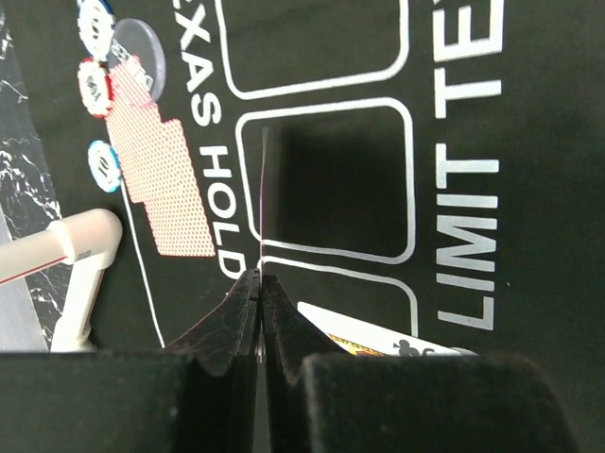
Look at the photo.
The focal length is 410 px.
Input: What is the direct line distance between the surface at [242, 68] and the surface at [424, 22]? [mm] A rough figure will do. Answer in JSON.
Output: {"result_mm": 89}
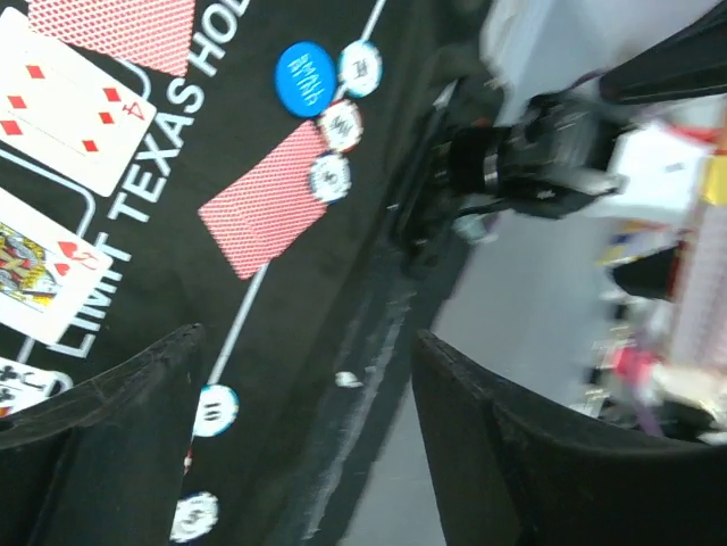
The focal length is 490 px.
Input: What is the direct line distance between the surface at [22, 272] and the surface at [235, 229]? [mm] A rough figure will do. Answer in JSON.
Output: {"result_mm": 135}
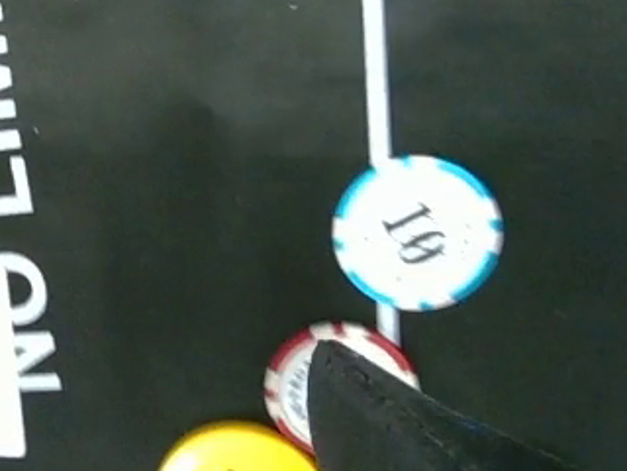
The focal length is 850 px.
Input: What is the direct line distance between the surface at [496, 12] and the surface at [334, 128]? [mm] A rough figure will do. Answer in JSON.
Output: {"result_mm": 46}
